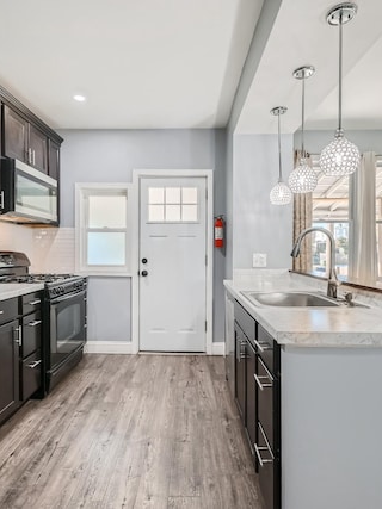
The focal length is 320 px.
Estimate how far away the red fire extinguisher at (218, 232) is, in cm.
362.4
